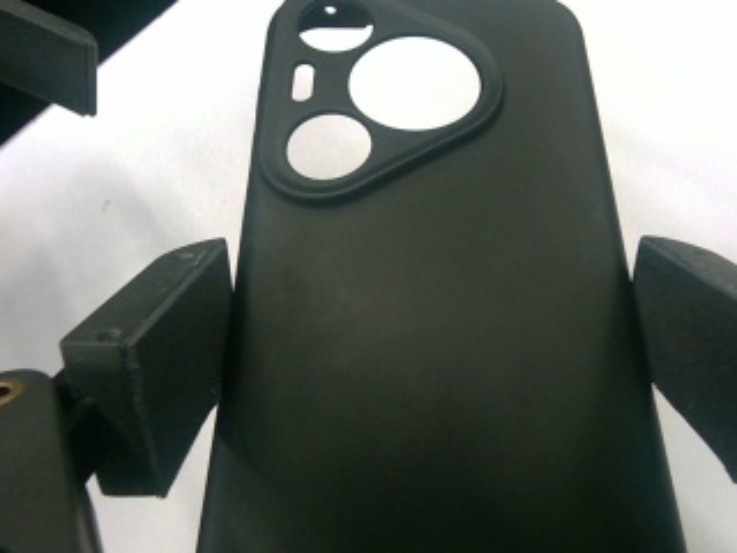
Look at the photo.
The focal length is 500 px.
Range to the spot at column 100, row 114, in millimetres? 363 millimetres
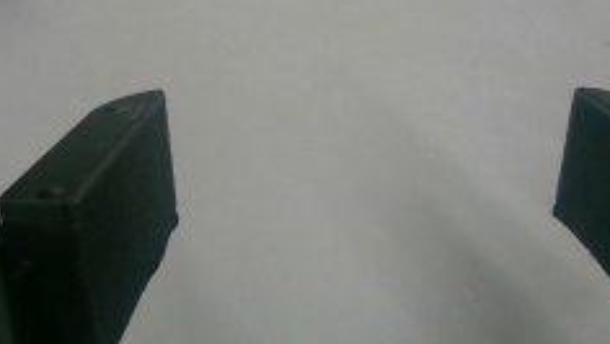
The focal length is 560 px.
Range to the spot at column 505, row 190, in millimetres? 155 millimetres
